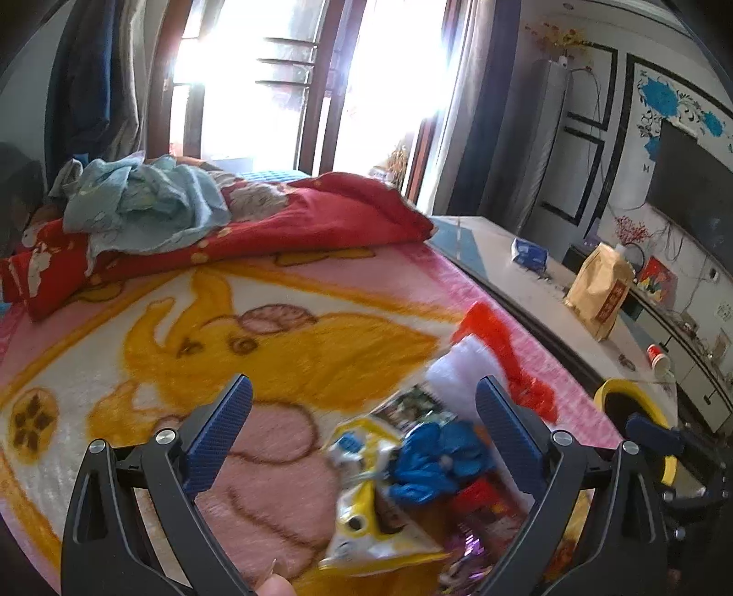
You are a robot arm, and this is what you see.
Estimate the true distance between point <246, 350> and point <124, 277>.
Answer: My estimate is 0.236 m.
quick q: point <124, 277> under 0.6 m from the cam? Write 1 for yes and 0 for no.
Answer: 1
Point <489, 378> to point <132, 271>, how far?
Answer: About 0.415 m apart.
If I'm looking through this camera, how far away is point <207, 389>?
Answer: That's 0.201 m.
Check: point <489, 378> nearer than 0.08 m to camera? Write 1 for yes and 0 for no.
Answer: 0
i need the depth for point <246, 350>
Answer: Depth: 0.246 m.
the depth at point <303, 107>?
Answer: Point <303, 107> sits about 1.246 m away.
